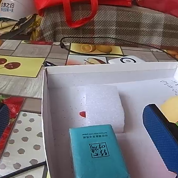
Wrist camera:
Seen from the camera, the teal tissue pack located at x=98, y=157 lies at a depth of 0.146 meters.
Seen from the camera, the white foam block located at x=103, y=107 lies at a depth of 0.221 meters.
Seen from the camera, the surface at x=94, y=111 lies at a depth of 0.213 meters.
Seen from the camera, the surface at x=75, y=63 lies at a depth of 0.395 meters.
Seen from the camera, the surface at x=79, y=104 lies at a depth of 0.252 meters.
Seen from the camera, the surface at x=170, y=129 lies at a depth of 0.085 meters.
